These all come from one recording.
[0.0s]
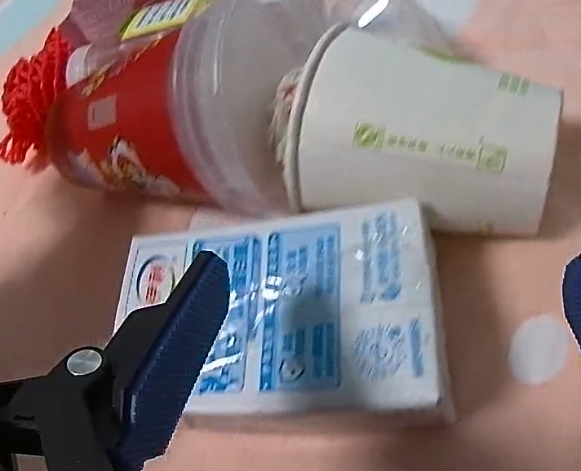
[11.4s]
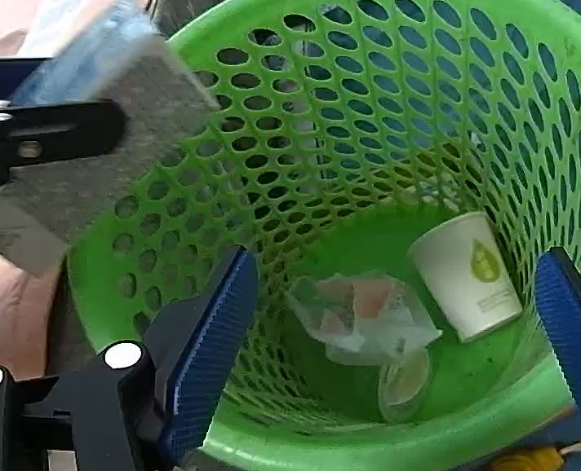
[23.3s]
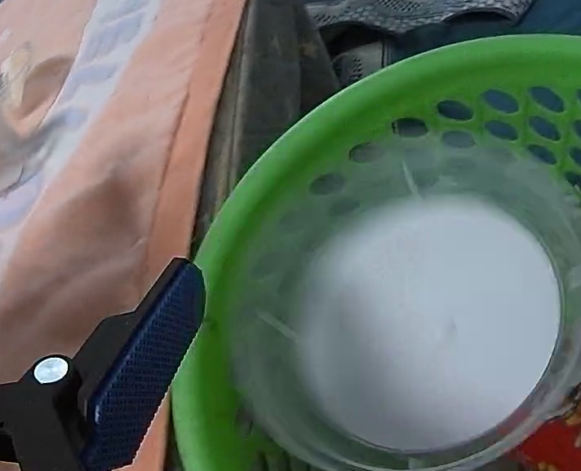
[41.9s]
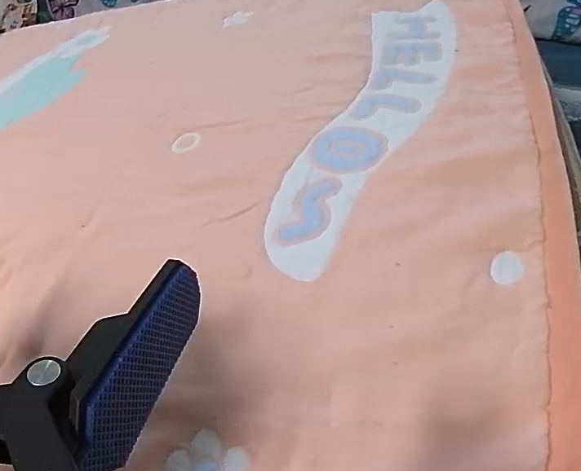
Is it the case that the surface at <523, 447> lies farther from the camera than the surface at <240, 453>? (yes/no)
No
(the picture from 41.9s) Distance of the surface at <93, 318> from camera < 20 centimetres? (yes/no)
No
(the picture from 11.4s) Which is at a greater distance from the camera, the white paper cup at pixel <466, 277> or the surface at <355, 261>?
The surface at <355, 261>
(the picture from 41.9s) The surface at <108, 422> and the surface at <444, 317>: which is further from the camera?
The surface at <444, 317>
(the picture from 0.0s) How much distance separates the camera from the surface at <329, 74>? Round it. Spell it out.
Fifteen centimetres
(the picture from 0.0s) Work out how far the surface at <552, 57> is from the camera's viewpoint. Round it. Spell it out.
Nineteen centimetres
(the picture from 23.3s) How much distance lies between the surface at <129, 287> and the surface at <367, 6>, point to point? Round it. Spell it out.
Sixty-seven centimetres
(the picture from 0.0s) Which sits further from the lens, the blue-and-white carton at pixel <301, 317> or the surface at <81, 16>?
The surface at <81, 16>
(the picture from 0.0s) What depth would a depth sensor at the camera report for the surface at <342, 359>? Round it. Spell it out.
Fourteen centimetres
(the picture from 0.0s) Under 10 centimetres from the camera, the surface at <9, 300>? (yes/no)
No
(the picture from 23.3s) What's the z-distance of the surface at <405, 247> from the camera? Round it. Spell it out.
Twelve centimetres
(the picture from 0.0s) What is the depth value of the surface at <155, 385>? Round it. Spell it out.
Eight centimetres
